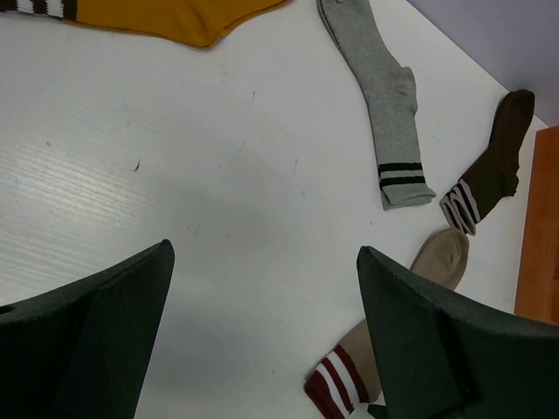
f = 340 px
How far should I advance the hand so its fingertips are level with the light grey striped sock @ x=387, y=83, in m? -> 0.339 m
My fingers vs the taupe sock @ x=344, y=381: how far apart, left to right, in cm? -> 8.1 cm right
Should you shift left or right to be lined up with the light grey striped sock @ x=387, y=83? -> Right
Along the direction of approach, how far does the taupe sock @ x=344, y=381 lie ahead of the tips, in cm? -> 1.6 cm
